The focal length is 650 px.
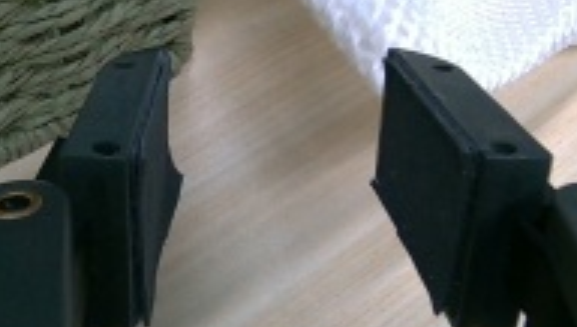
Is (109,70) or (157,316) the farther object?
(157,316)

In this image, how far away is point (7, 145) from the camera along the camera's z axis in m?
0.15

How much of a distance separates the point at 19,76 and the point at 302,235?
0.07 meters

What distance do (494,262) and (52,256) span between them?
54 mm

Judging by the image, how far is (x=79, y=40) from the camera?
0.14 m

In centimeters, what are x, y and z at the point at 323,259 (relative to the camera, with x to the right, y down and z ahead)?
(0.8, 2.2, 15.8)

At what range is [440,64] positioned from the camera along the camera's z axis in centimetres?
10.4

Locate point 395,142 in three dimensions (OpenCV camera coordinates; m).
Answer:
(0.016, -0.003, 0.104)

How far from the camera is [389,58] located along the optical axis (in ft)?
0.35

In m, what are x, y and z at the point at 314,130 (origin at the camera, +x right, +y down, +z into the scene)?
(0.006, -0.009, 0.172)

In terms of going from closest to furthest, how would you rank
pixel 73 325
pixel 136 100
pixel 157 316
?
pixel 73 325 < pixel 136 100 < pixel 157 316

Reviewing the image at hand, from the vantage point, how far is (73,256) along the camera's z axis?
70 mm

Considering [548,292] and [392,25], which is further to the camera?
[392,25]

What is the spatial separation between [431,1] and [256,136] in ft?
0.20

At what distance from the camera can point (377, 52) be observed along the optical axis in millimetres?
158

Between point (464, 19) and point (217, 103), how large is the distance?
0.07 metres

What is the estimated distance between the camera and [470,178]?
8.1 centimetres

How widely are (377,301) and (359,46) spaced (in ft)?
0.20

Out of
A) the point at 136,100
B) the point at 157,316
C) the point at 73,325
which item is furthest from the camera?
the point at 157,316

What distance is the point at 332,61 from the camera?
0.599 feet

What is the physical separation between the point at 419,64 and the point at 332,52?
82 millimetres

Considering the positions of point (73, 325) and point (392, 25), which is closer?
point (73, 325)

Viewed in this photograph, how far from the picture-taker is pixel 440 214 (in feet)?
0.29
